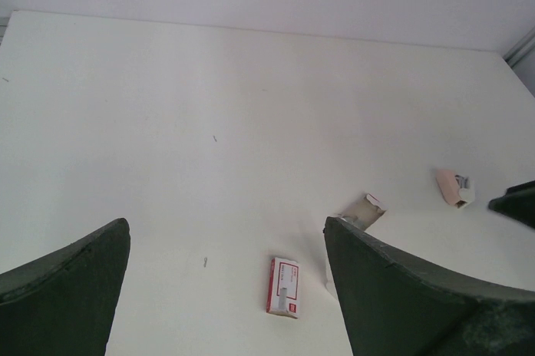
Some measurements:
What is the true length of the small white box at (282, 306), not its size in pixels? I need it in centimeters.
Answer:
6.7 centimeters
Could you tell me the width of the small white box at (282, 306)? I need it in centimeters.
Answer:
3.7 centimeters
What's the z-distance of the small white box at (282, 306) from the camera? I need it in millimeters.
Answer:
392 millimeters
